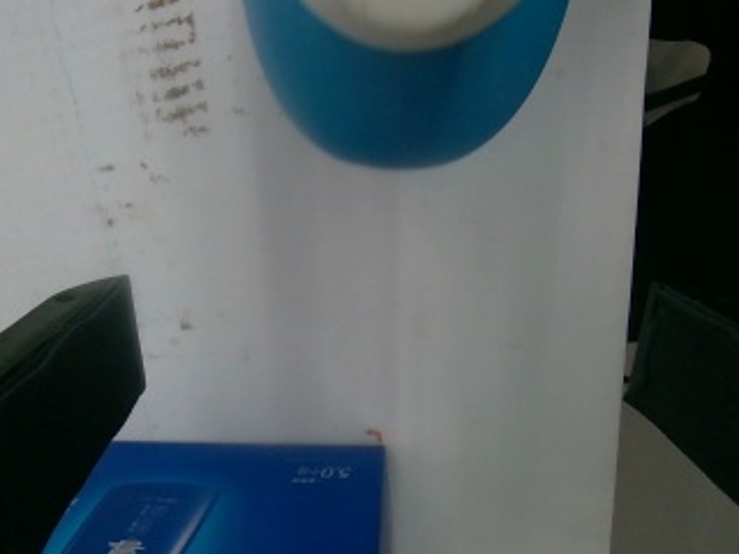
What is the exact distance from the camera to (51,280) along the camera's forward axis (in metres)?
0.298

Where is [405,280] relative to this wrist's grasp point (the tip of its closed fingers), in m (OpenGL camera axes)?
(0.017, 0.005, -0.172)

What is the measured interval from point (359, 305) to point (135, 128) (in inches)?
6.35

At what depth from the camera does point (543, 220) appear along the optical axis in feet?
0.894

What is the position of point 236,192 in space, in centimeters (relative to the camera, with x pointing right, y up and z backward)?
(-7.5, 4.7, -27.7)

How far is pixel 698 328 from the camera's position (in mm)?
80

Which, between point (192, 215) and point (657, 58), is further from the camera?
point (657, 58)

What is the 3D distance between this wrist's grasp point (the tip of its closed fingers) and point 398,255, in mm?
170

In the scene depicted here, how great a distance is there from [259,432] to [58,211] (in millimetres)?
184

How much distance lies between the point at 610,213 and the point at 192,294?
9.36 inches

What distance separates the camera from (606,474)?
0.312 m

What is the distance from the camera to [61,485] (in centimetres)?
6.7

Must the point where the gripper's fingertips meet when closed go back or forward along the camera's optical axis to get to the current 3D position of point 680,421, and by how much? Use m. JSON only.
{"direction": "back", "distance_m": 0.029}

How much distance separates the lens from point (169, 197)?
28.0cm

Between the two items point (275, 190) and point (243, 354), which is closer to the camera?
point (275, 190)

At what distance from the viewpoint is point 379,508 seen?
0.263 meters

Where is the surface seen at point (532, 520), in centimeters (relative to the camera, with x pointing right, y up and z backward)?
(10.3, -15.5, -32.4)

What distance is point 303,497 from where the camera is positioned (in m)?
0.270

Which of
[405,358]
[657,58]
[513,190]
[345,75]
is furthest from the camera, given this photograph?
[657,58]

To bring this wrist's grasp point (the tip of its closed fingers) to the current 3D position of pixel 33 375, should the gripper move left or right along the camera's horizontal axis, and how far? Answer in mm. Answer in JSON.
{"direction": "left", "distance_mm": 46}

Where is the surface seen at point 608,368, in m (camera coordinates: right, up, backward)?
(0.135, -0.052, -0.293)

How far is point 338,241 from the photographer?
281 millimetres

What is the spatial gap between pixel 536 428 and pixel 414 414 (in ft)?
0.239

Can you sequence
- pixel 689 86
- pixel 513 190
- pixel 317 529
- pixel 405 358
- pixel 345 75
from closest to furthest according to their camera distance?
pixel 345 75, pixel 317 529, pixel 513 190, pixel 405 358, pixel 689 86

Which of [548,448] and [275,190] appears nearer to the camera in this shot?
[275,190]

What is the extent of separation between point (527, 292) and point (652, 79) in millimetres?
717

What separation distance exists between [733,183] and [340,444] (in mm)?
337
